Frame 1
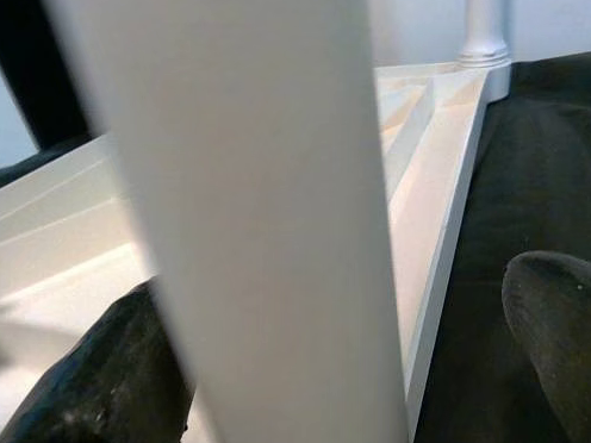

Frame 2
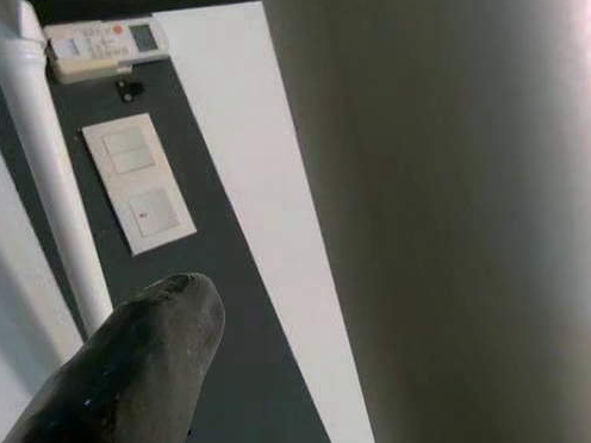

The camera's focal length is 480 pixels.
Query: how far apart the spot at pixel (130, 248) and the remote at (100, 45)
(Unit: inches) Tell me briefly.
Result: Roughly 9.6 inches in a straight line.
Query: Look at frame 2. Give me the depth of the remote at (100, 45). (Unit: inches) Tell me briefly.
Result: Close to 22.6 inches.
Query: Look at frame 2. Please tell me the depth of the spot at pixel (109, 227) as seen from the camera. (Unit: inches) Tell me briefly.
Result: It's 21.1 inches away.
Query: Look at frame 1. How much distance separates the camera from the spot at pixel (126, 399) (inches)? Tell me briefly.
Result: Around 2.6 inches.
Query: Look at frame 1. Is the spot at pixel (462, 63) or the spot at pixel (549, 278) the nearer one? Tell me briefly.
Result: The spot at pixel (549, 278) is nearer the lens.
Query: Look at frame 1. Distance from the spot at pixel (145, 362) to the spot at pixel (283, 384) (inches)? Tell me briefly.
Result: 0.8 inches or so.
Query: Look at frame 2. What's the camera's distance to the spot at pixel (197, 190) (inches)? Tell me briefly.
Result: Maybe 23.1 inches.
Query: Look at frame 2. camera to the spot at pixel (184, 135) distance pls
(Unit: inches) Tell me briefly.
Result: Its depth is about 23.5 inches.
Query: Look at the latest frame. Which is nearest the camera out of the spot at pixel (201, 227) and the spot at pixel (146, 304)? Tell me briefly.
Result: The spot at pixel (146, 304) is closer.
